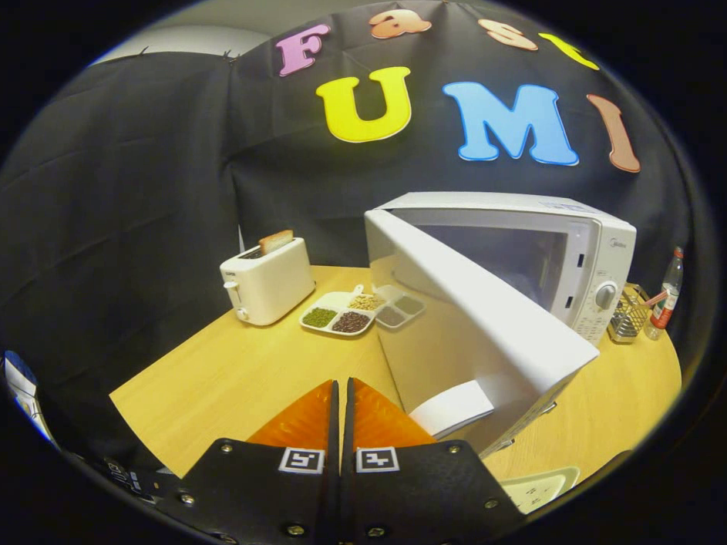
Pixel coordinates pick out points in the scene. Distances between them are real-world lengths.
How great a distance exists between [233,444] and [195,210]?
909mm

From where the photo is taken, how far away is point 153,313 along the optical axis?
604mm

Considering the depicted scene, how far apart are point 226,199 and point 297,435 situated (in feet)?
3.204

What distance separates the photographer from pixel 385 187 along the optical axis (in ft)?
2.282

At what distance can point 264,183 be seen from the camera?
2.667 ft

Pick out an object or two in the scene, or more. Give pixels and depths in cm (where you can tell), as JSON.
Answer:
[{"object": "white toaster", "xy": [267, 280], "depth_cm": 48.7}, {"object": "white microwave", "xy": [587, 257]}, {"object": "wire basket", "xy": [627, 317]}, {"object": "bottle", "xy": [661, 316]}, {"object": "wooden table", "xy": [233, 373], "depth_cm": 36.7}]

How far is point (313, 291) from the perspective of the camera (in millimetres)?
657

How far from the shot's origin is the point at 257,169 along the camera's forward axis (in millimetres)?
797

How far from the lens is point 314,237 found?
833mm

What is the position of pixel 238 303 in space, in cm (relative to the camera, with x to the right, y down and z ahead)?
(-26.1, 7.3, 48.1)

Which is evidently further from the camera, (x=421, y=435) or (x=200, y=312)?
(x=200, y=312)

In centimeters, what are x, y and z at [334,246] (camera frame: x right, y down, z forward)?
(-9.5, -9.9, 81.9)

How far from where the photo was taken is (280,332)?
481 mm

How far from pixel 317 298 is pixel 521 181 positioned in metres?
0.649

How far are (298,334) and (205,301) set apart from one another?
549 millimetres

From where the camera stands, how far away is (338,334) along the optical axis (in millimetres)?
453

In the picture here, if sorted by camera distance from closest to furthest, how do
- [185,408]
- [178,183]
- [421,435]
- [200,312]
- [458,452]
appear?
[458,452] < [421,435] < [185,408] < [178,183] < [200,312]

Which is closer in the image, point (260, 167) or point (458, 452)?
point (458, 452)
